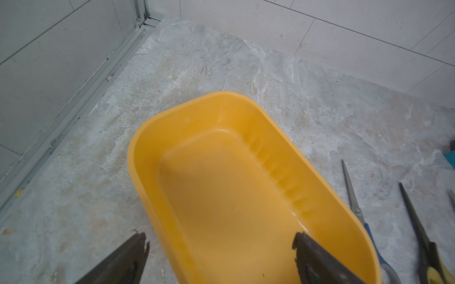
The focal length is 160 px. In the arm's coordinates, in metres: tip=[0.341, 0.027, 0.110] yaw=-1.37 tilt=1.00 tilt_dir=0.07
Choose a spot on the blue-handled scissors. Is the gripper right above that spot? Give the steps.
Blue-handled scissors: pixel (354, 205)
Going straight down, the gripper lands at: (205, 242)
Offset right in the image ≈ 0.211 m
Offset up in the image ≈ 0.042 m
Image right, in the arm's axes = (cos(yaw), sin(yaw)) = (cos(-1.37), sin(-1.37)) = (0.199, -0.980)
Image up, in the arm's axes = (-sin(yaw), cos(yaw)) = (0.980, 0.199)
Move = offset right * image right + offset up * image up = 0.211 * (0.199, -0.980) + 0.042 * (0.980, 0.199) = (0.083, -0.198) m
New position = tip + move = (0.341, 0.027) + (0.083, -0.198) = (0.424, -0.171) m
Length of the move = sqrt(0.083^2 + (-0.198)^2) = 0.215 m
Lined up (within 0.02 m)? 0.215 >= 0.02, so no
